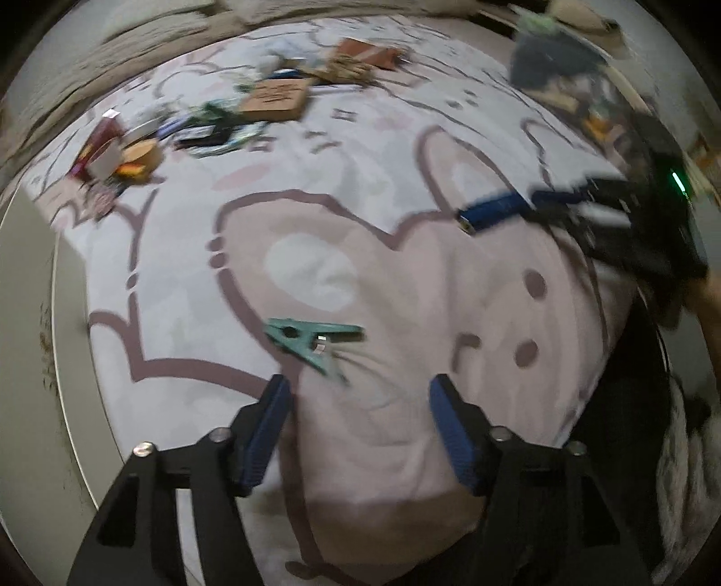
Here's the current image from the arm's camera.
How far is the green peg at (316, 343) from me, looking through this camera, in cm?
It's about 14.7 cm away.
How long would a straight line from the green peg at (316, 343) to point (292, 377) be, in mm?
Straight line: 22 mm.
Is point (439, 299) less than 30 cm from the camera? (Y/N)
Y.
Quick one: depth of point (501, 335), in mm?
Around 158 mm.
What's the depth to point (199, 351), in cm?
Close to 14.2 cm.
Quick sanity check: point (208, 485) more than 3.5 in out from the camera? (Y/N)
N.
